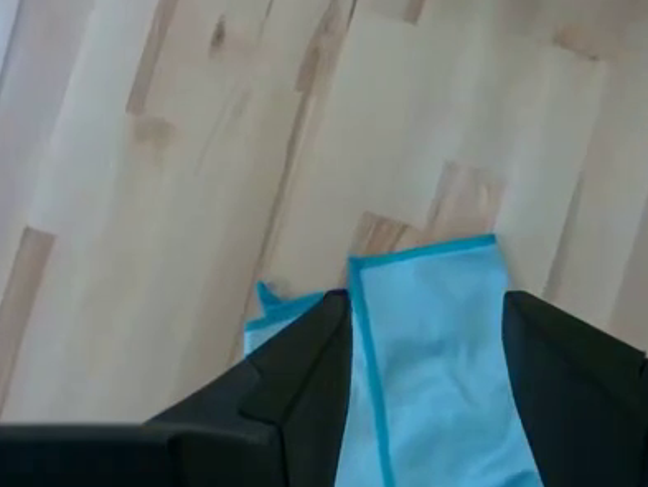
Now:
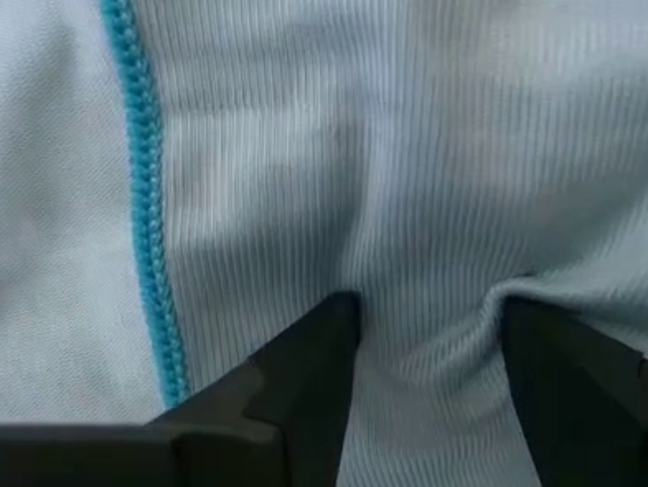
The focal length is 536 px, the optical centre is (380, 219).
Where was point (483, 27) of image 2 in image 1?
[416, 365]
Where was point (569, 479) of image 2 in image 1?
on the gripper
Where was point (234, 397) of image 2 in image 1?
on the gripper
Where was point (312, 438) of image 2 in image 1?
on the gripper
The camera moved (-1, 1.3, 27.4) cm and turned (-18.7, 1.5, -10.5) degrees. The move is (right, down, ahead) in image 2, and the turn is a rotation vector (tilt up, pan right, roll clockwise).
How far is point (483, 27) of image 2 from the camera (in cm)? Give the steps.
In image 1: (416, 365)
Lens distortion: small
With the camera's turn undone = (416, 365) rotated by (18.7, -1.5, 10.5) degrees = (390, 190)
Shift in y = 190 - 27 = 163 px
Pixels from centre = 190 - 219 = -29 px
Depth = (focal length · move down - pixels from centre · move ahead) / shift = (536 · 1.3 - (-29) · 27.4) / 163 = (696.8 - (-794.6)) / 163 = 1491.4 / 163 = 9.1 cm
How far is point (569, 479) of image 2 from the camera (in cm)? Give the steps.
In image 1: it moves with the camera, so can't triangulate
Depth by eye ≈ 7.6 cm
